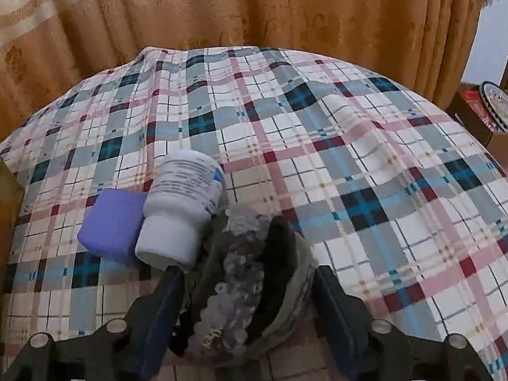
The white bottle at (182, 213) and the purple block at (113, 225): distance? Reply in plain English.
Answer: That's roughly 46 mm.
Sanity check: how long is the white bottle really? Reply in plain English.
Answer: Estimated 60 mm.
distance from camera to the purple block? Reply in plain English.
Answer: Looks like 134 mm.
